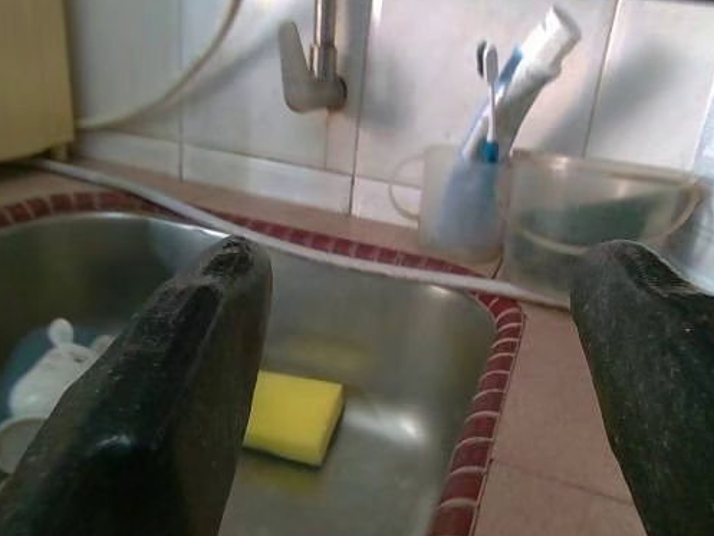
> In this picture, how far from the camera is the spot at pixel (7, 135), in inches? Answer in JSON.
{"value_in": 20.2}
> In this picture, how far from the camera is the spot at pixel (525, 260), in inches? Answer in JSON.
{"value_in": 14.7}
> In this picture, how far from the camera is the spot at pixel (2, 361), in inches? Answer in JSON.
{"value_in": 18.5}
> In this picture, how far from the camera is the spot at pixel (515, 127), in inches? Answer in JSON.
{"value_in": 16.0}
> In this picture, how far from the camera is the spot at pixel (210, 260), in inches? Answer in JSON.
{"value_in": 3.6}
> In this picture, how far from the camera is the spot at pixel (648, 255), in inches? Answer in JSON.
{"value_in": 3.4}
